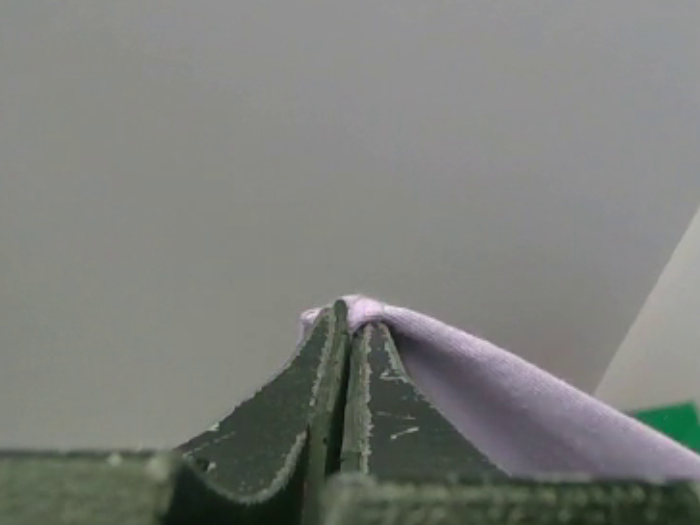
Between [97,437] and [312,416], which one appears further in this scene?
[97,437]

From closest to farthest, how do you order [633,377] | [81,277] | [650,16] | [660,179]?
[81,277] → [650,16] → [660,179] → [633,377]

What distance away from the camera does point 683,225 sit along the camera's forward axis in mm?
1025

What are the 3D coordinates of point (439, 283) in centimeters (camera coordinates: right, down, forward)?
(11.1, 2.5, 92.3)

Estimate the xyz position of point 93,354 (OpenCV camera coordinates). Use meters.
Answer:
(-0.269, 0.096, 0.806)

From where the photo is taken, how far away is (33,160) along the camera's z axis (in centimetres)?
66.9

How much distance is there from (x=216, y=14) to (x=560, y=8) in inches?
14.08

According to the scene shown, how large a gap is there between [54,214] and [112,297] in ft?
0.36

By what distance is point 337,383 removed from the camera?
107mm

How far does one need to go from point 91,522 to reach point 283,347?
86.6cm

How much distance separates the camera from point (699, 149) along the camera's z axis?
952mm

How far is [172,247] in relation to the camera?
766mm

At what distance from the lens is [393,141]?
78.4 centimetres

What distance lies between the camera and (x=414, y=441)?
0.280ft

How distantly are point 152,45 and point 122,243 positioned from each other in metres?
0.20

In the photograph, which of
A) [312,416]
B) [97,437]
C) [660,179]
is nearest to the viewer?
[312,416]

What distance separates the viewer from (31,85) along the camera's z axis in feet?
2.08

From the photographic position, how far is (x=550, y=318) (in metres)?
1.04

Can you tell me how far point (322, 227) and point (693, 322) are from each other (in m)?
0.56

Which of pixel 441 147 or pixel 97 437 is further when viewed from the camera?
pixel 97 437

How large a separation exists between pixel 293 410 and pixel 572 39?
30.72 inches

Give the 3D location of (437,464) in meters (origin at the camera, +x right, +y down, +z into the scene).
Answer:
(0.009, 0.021, 0.079)
